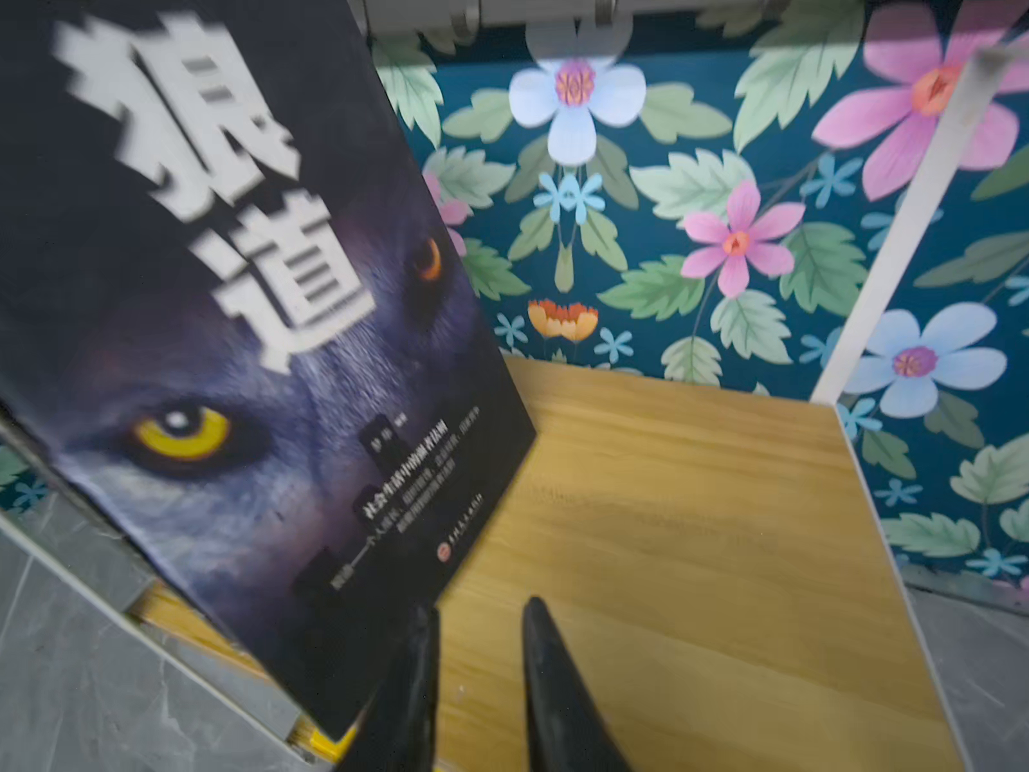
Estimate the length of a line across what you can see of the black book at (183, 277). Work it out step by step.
Physical size ≈ 15.0 cm
Opposite edges: (24, 425), (385, 92)
Size in pixels = √((385 - 24)² + (425 - 92)²) = 491 px
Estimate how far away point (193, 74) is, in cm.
12.2
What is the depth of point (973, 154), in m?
0.239
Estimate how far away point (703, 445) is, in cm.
22.3
